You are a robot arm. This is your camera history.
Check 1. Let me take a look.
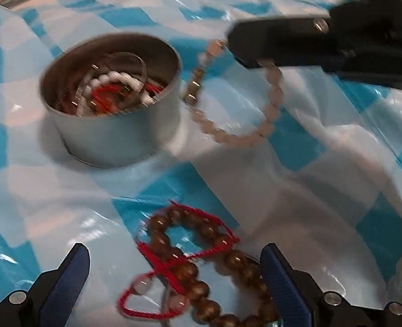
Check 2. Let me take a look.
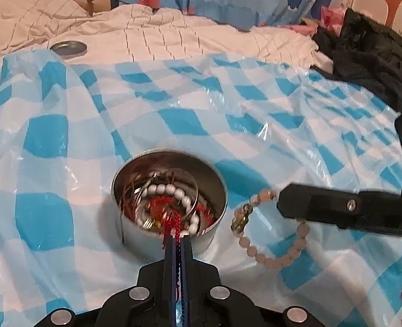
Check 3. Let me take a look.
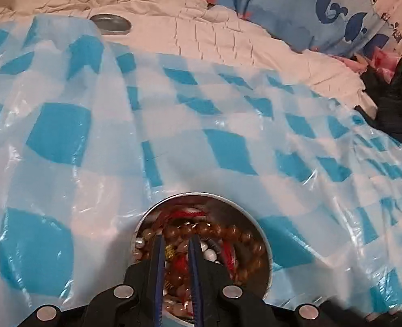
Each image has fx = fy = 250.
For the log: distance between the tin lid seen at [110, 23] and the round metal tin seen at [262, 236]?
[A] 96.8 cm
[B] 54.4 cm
[B]
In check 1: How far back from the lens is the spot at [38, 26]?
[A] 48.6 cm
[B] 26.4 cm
[B]
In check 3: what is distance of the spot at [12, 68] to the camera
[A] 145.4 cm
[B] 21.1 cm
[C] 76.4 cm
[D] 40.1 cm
[B]
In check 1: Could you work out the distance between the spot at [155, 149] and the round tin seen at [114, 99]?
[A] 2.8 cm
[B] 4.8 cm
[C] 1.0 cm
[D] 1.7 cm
[B]
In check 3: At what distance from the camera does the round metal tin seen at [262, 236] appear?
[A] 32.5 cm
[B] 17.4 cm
[B]
